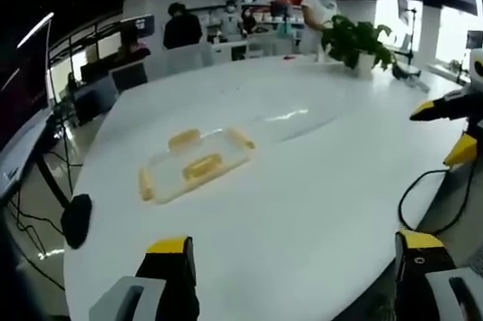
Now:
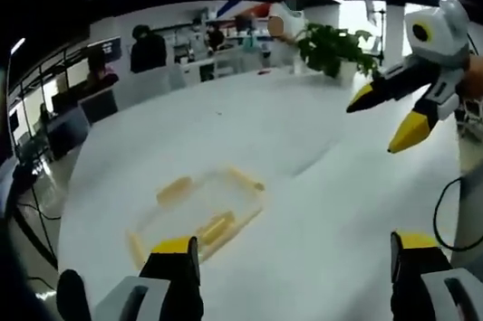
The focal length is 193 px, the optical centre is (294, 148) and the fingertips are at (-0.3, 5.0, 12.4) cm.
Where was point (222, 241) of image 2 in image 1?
[209, 177]
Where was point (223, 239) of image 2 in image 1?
[210, 175]
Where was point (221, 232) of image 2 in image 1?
[209, 169]
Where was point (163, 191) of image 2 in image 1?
[174, 138]
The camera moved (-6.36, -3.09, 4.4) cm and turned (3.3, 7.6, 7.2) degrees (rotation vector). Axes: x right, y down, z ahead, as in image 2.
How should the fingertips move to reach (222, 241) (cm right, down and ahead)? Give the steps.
Same point in image 1: (209, 177)
Lens distortion: large, but it has little effect on this depth
With the camera's turn undone = (209, 177) rotated by (-3.3, -7.6, -7.2) degrees = (181, 204)
Parallax in x = 181 - 222 = -41 px
Pixels from centre = 181 - 294 = -113 px
Depth = (focal length * move right - pixels from centre * move ahead) / parallax = (193 * (-6.36) - (-113) * 4.4) / (-41) = (-1227.48 - (-497.2)) / (-41) = -730.28 / (-41) = 17.8 cm
Right of the camera ~ -7.8 cm
Down from the camera ~ 10.0 cm
From the fingertips = (right, down, depth) - fingertips = (-7.8, 10.0, 17.8) - (-0.3, 5.0, 12.4) = (-7.5, 5.0, 5.4) cm
Would closing now pinch that exact spot? no
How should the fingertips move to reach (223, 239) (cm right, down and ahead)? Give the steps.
Same point in image 1: (210, 175)
Lens distortion: large, but it has little effect on this depth
With the camera's turn undone = (210, 175) rotated by (-3.3, -7.6, -7.2) degrees = (182, 202)
Parallax in x = 182 - 223 = -41 px
Pixels from centre = 182 - 294 = -112 px
Depth = (focal length * move right - pixels from centre * move ahead) / parallax = (193 * (-6.36) - (-112) * 4.4) / (-41) = (-1227.48 - (-492.8)) / (-41) = -734.68 / (-41) = 17.9 cm
Right of the camera ~ -7.7 cm
Down from the camera ~ 9.7 cm
From the fingertips = (right, down, depth) - fingertips = (-7.7, 9.7, 17.9) - (-0.3, 5.0, 12.4) = (-7.4, 4.7, 5.5) cm
Would closing now pinch that exact spot? no
